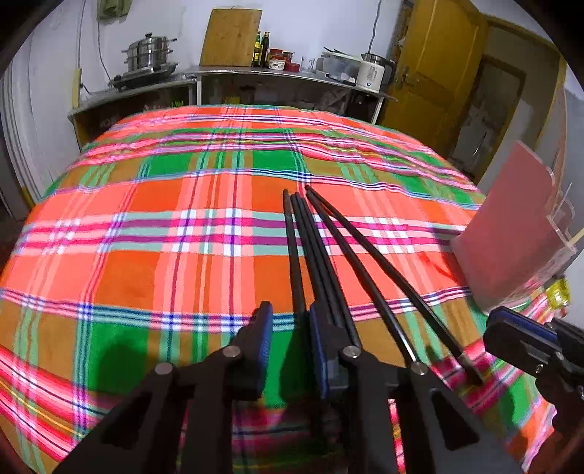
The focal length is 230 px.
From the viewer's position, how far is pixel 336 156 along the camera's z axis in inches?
10.03

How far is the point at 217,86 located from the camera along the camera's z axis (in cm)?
101.0

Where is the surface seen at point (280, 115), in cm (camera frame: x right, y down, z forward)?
(-1.5, -25.7, 37.3)

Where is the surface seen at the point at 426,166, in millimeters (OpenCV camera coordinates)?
(242, -149, 320)

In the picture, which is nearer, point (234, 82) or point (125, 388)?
point (125, 388)

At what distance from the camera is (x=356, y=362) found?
7.1 centimetres

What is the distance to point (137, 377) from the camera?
0.085 m

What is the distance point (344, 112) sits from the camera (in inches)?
53.34

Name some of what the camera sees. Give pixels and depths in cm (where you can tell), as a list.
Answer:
- metal shelf (243,70): 82.4 cm
- plaid tablecloth (146,226): 14.5 cm
- steamer pot (150,51)
- wooden cutting board (230,37)
- yellow door (438,69)

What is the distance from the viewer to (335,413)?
9.4cm

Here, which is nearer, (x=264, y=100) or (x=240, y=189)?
(x=240, y=189)

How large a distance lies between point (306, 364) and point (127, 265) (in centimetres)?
12.9

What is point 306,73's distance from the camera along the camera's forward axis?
104.3 centimetres

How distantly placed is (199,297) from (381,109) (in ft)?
5.165

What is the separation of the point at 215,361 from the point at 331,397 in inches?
1.70

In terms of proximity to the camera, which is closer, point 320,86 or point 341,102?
point 320,86

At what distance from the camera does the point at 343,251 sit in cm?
16.4

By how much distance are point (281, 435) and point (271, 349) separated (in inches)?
1.91
